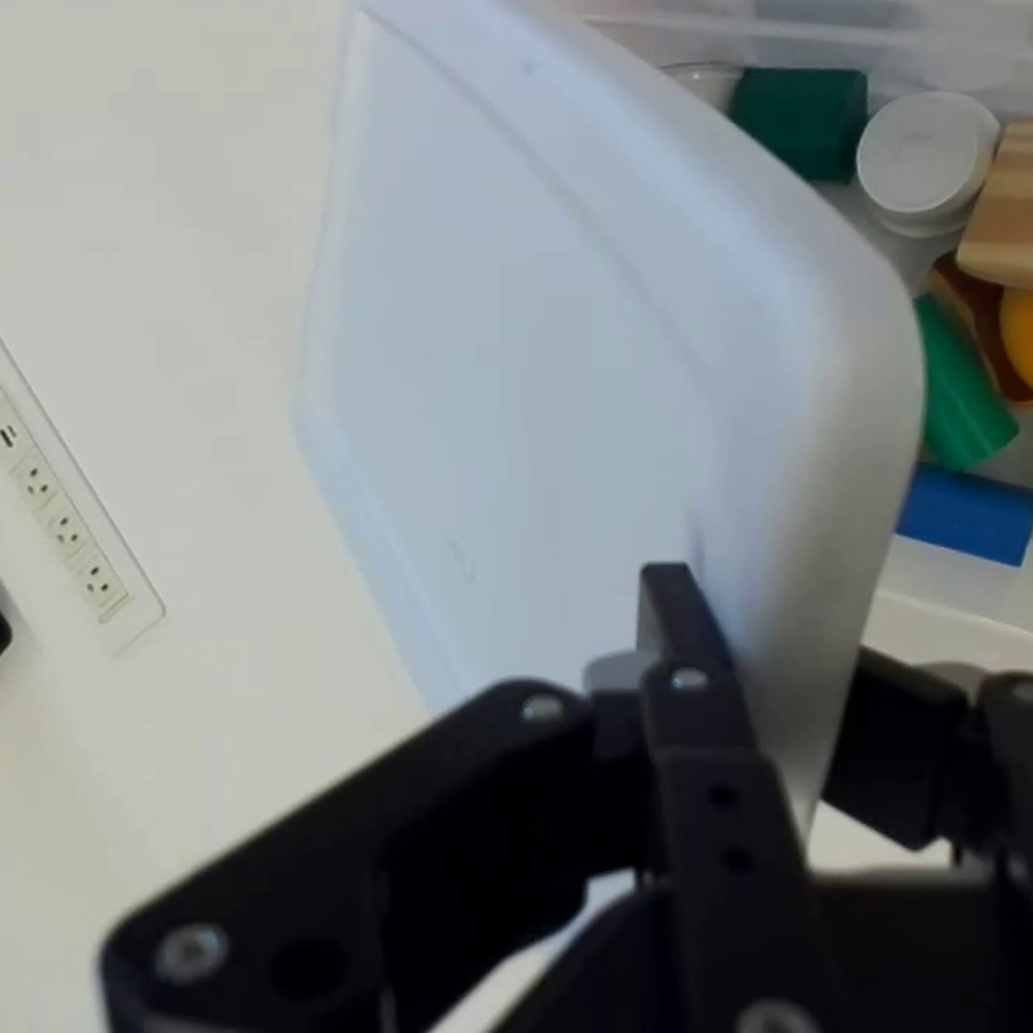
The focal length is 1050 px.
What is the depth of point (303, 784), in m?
0.650
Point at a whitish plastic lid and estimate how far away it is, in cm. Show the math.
Pixel: (930, 138)
Endpoints: (862, 136), (982, 184)
Size in the image = √((982 − 862)² + (184 − 136)²) = 129 px
True size ≈ 4.3 cm
Depth = focal length × true size ÷ size in the image = 1050 × 4.3 ÷ 129 = 35.0 cm
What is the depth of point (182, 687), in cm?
68.4
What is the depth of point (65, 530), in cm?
70.1
